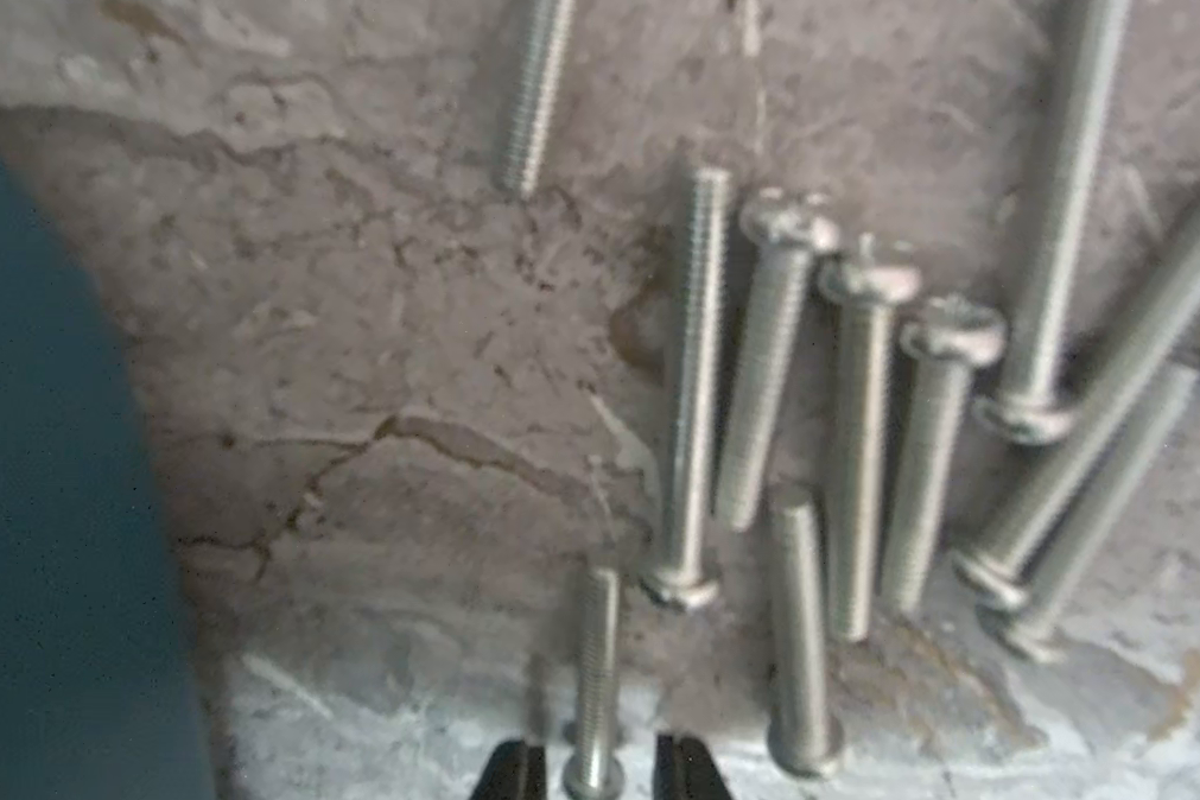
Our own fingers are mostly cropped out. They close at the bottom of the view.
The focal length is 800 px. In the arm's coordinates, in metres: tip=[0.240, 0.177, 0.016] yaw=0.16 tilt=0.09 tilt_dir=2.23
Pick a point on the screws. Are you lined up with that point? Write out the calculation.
Screws: pixel (858, 414)
Where the gripper would land: (616, 744)
Error right in the picture ≈ 0.025 m
Error up in the picture ≈ 0.046 m
Picture right, in the arm's axes = (cos(yaw), sin(yaw)) = (cos(0.16), sin(0.16)) = (0.987, 0.159)
Picture up, in the arm's axes = (-sin(yaw), cos(yaw)) = (-0.159, 0.987)
Move = error right * picture right + error up * picture up = 0.025 * (0.987, 0.159) + 0.046 * (-0.159, 0.987) = (0.017, 0.049) m
New position = tip + move = (0.240, 0.177) + (0.017, 0.049) = (0.257, 0.226) m
Distance to move = sqrt(0.017^2 + 0.049^2) = 0.052 m
Lined up (within 0.02 m)? 0.052 >= 0.02, so no
